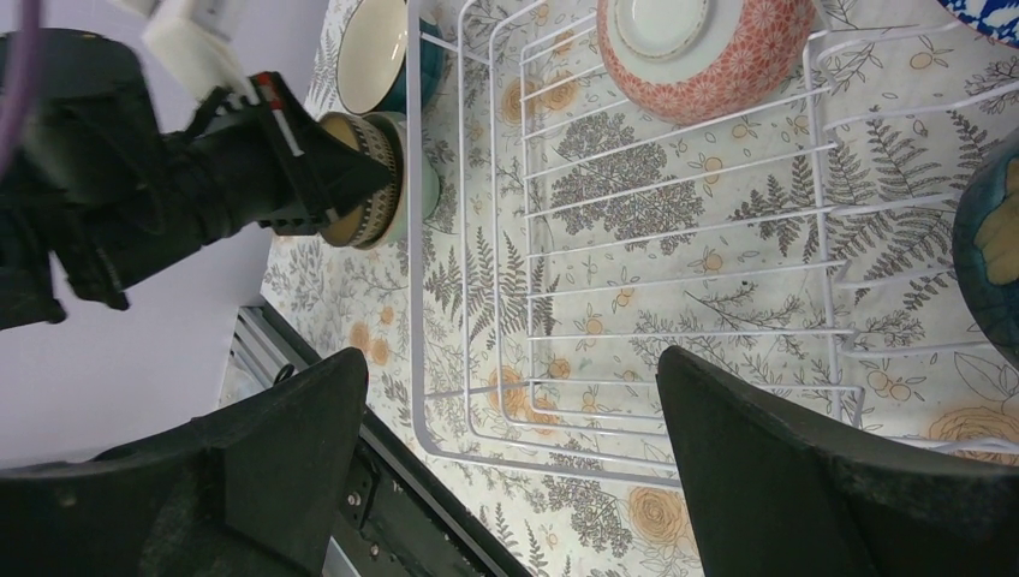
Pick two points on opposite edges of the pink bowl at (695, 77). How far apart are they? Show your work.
Physical size ~ 9.6 cm
Edges: (605, 62), (793, 62)
Size in pixels = 793 - 605 = 188 px
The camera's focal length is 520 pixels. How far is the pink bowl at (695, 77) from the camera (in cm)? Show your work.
Depth = focal length * physical size / size in pixels = 520 * 9.6 / 188 = 26.6 cm
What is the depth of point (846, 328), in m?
0.269
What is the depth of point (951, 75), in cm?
24.6
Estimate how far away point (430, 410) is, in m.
0.482
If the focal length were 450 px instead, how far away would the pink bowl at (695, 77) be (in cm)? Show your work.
Depth = focal length * physical size / size in pixels = 450 * 9.6 / 188 = 23.0 cm
